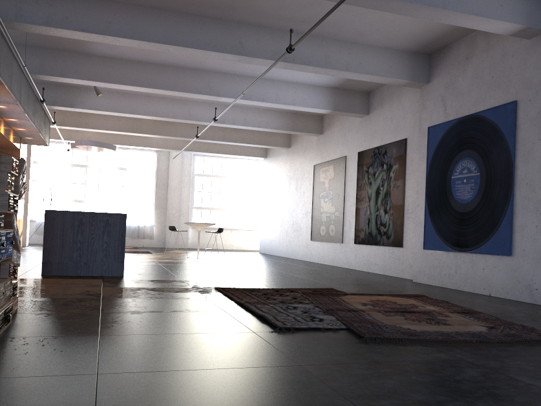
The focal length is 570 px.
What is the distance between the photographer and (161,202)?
22677 millimetres

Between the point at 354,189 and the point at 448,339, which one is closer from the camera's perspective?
the point at 448,339

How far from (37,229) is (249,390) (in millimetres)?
20229

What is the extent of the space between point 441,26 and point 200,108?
24.6ft

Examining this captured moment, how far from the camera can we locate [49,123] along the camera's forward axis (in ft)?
48.8

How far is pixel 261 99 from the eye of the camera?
39.5 ft

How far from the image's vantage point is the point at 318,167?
51.1ft

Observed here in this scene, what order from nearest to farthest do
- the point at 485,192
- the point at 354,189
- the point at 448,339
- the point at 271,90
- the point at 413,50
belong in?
the point at 448,339 < the point at 485,192 < the point at 413,50 < the point at 271,90 < the point at 354,189

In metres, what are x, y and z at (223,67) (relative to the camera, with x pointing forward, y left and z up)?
(11.46, 0.92, 2.66)

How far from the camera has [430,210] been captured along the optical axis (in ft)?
31.2

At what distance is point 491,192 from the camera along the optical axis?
7.95 metres

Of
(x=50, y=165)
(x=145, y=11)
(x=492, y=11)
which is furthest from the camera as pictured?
(x=50, y=165)

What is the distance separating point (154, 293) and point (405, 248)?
560cm

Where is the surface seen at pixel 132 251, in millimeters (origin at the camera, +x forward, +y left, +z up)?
(17663, 4144, -1483)

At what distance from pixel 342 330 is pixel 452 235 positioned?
15.9 ft

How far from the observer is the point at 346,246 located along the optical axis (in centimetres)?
1343

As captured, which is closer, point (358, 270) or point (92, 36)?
point (92, 36)

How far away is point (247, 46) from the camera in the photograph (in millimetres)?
9004

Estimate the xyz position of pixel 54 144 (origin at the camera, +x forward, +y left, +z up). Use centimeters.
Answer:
(2174, 787, 213)

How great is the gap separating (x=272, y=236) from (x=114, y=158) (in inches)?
280

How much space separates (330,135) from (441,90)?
560cm

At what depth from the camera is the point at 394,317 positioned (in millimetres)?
5185

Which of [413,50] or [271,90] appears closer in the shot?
[413,50]
